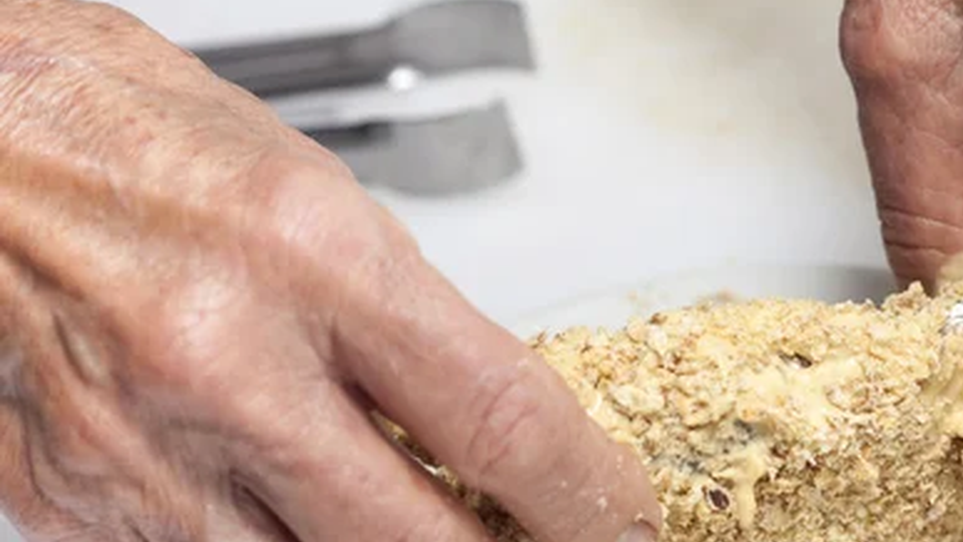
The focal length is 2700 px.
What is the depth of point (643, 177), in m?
0.60
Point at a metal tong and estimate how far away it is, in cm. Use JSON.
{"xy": [399, 70], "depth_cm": 64.1}
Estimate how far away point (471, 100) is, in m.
0.63
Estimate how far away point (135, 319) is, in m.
0.40
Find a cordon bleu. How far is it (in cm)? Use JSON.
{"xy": [792, 481], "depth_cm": 45.4}
